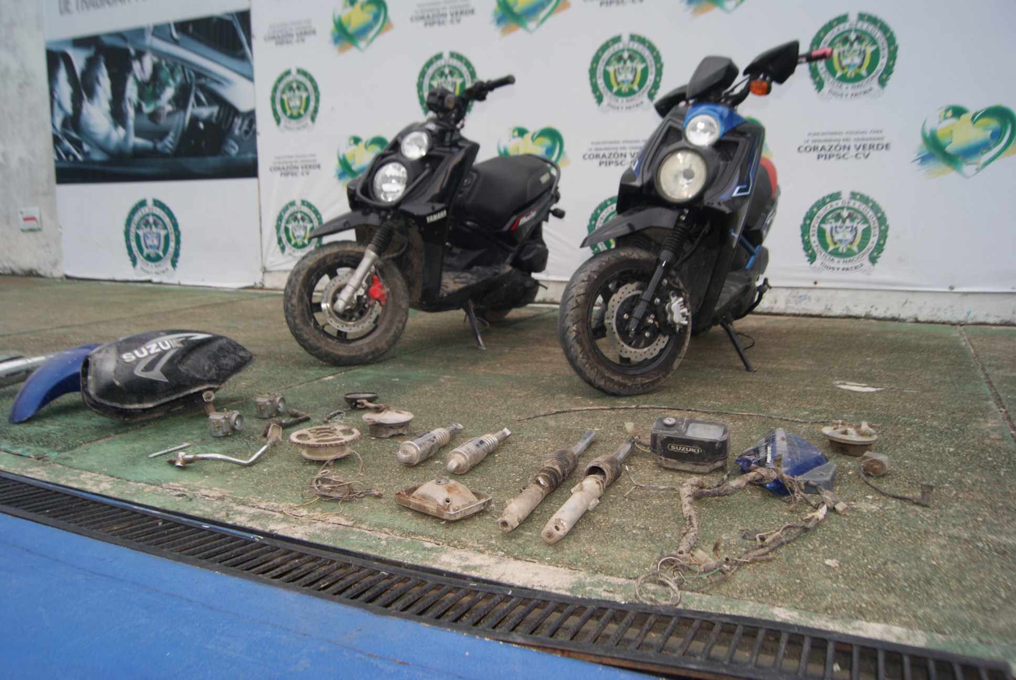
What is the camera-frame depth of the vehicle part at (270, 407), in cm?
217.2
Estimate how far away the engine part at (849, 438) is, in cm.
184.5
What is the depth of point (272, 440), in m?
1.776
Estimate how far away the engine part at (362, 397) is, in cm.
226.8
